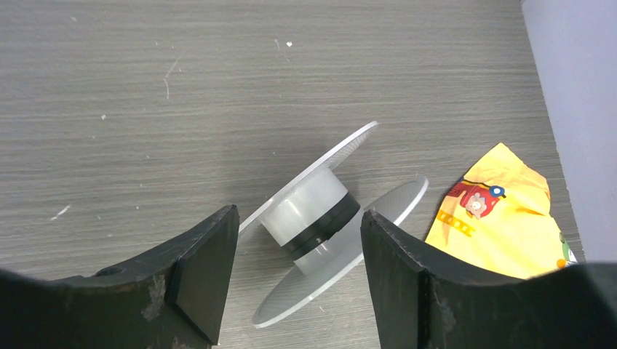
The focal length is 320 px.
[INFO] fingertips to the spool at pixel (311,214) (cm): 10.8
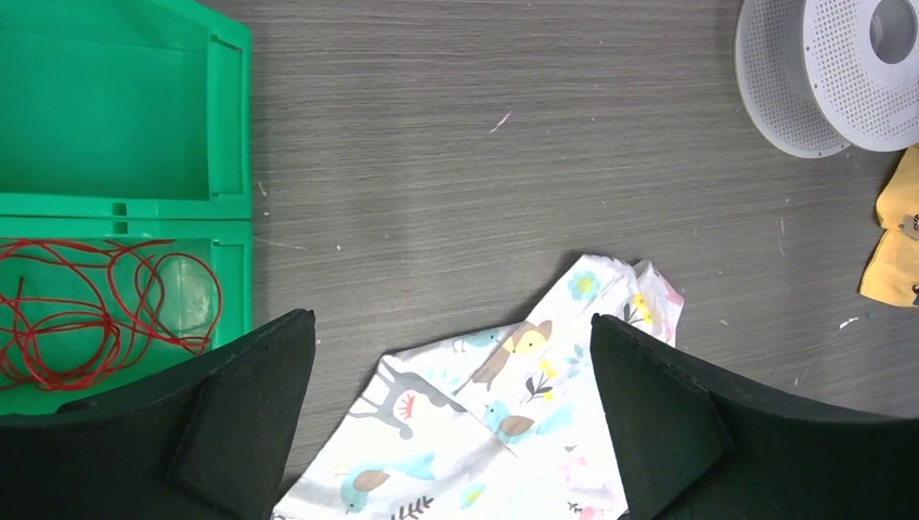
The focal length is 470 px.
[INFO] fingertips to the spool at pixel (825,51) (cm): 41.1
